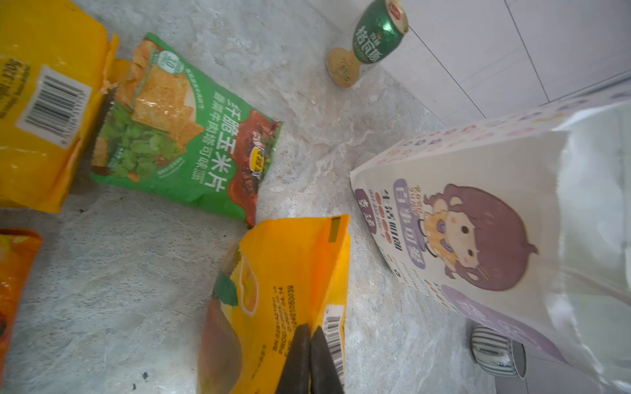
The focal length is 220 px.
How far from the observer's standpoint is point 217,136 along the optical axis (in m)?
0.21

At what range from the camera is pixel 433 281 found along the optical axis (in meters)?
0.23

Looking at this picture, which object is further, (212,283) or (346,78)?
(346,78)

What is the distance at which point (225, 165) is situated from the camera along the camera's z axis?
208 mm

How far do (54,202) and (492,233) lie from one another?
0.29 m

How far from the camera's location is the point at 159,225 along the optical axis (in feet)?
0.65

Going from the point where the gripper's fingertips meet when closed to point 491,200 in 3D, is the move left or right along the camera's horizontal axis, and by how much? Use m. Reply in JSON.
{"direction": "right", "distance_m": 0.123}

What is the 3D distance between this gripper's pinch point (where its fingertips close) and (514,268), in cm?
14.5

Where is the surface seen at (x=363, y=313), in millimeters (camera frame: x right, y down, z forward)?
(86, 143, 325)

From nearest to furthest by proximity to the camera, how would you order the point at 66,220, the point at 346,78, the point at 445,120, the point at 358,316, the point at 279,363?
the point at 279,363 → the point at 66,220 → the point at 358,316 → the point at 346,78 → the point at 445,120

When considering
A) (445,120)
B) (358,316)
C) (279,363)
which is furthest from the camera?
(445,120)

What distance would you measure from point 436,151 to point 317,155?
0.17 meters

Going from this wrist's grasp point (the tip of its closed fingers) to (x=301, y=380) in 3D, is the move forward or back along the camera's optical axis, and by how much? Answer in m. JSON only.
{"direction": "back", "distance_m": 0.031}

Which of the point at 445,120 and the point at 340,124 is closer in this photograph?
the point at 340,124

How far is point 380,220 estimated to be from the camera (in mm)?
302

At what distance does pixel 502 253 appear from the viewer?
147mm

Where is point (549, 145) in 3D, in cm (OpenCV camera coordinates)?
(12.1, -2.9, 10.8)

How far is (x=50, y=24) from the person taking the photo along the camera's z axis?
14.1 cm

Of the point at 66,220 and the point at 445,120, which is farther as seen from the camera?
the point at 445,120

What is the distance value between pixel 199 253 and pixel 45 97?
0.472ft

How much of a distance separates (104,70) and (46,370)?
19.7 centimetres

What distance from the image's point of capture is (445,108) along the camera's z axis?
0.64m

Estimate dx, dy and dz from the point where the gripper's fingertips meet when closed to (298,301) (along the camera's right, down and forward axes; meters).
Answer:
(-0.002, -0.011, 0.008)

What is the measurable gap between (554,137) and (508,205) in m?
0.04

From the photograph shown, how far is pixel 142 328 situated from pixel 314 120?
30.5cm

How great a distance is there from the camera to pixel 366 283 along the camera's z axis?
1.111ft

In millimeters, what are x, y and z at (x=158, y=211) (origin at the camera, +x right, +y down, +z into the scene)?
(-132, 1, 200)
